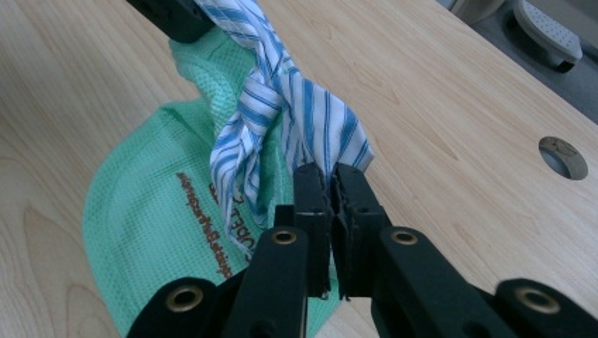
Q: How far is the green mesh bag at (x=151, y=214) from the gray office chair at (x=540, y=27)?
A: 1.752 meters.
